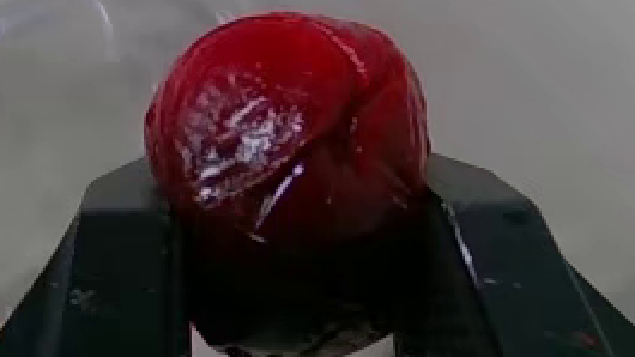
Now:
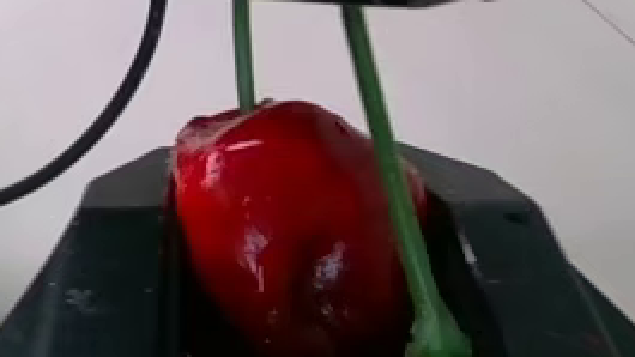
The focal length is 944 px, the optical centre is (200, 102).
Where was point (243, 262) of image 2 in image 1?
moved
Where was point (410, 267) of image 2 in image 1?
on the gripper
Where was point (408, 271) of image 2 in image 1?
on the gripper
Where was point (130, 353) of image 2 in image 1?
on the gripper
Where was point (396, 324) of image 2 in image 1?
on the gripper
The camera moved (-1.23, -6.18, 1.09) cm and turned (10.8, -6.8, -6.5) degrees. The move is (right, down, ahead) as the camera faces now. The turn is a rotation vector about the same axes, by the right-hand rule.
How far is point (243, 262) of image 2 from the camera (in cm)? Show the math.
Match in image 1: it moved, so can't triangulate
Estimated depth ≈ 7.1 cm
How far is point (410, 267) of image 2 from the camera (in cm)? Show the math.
Match in image 1: it moves with the camera, so can't triangulate
Estimated depth ≈ 7.0 cm
